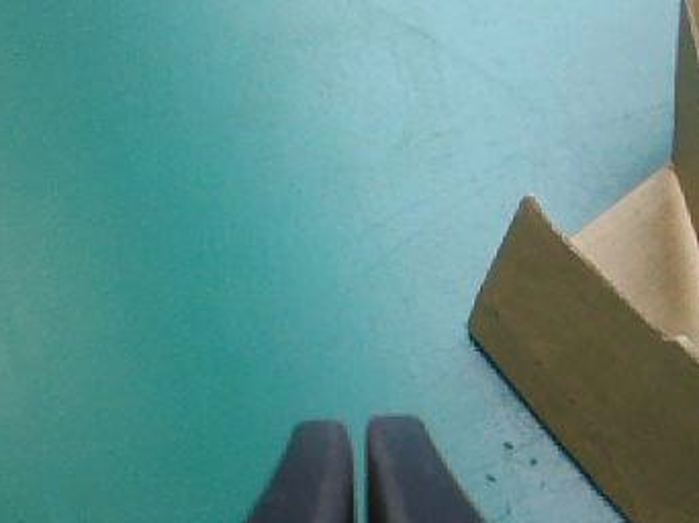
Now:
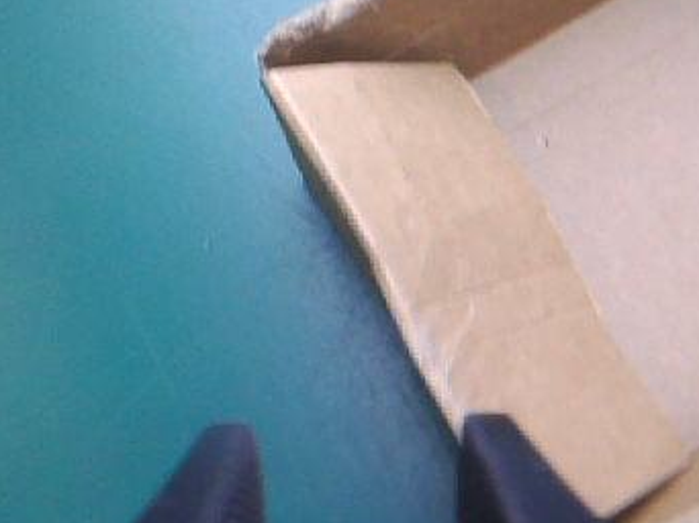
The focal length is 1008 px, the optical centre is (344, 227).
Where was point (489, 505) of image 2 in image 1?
on the gripper
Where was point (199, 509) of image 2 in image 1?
on the gripper
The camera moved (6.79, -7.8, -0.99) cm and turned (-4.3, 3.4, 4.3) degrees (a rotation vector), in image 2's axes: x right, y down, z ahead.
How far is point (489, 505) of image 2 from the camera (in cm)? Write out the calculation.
In image 1: it moves with the camera, so can't triangulate
Depth ≈ 9.5 cm
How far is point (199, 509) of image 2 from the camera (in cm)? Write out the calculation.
In image 1: it moves with the camera, so can't triangulate
Depth ≈ 9.4 cm
